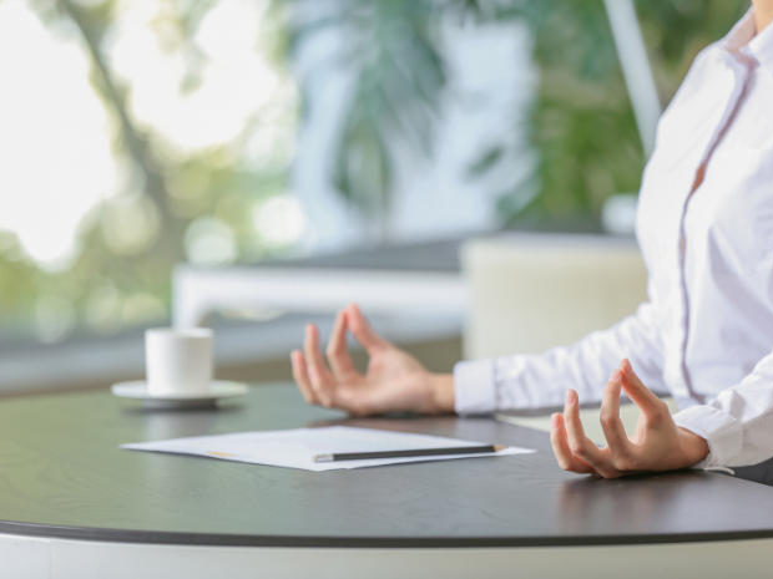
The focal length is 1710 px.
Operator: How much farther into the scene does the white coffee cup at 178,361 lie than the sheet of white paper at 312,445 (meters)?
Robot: 0.27 m
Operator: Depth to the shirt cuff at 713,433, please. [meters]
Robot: 1.37 m
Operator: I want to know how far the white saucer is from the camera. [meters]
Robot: 1.72 m
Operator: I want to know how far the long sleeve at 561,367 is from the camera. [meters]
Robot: 1.74 m
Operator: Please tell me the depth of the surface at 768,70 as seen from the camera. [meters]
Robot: 1.61 m
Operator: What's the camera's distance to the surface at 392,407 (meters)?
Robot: 1.69 m
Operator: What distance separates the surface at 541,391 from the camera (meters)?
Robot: 1.72 m
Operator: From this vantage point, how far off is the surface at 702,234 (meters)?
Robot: 1.59 m
